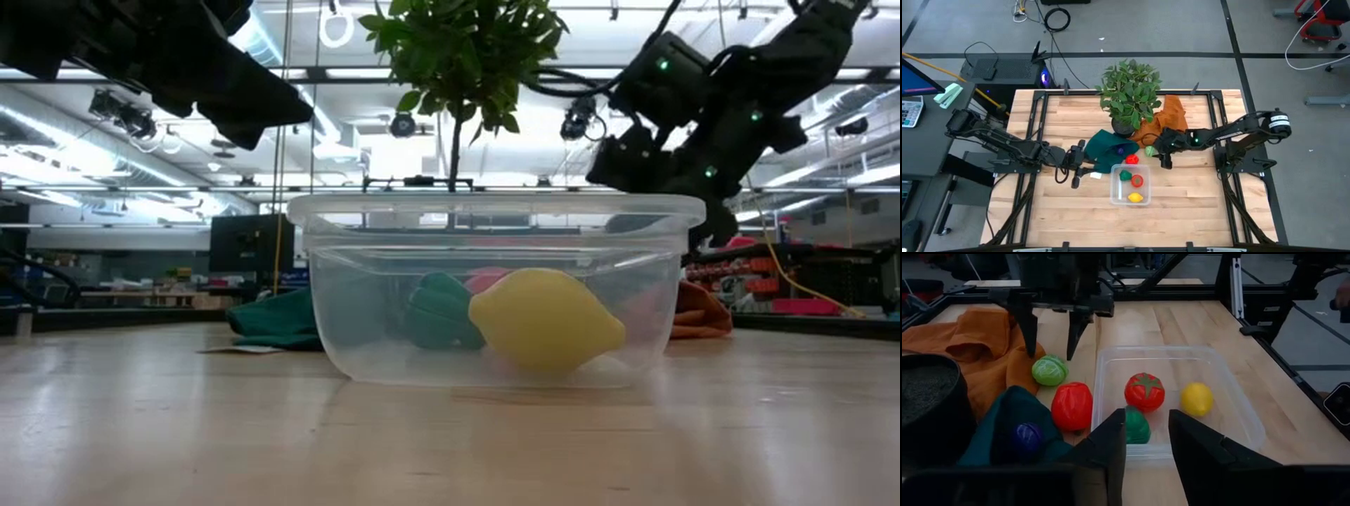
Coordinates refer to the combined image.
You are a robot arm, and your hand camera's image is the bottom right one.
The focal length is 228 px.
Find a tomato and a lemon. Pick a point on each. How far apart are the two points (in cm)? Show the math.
Tomato: at (1144, 390), depth ≈ 28.6 cm
Lemon: at (1198, 398), depth ≈ 29.2 cm
Gap in the image plane ≈ 7.0 cm
Depth gap = 29.2 - 28.6 = 0.6 cm
Distance = √(gap in the image plane² + depth gap²) = √(7.0² + 0.6²) = 7.0 cm
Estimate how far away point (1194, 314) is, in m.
0.568
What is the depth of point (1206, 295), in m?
0.635
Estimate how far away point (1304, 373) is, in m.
1.863
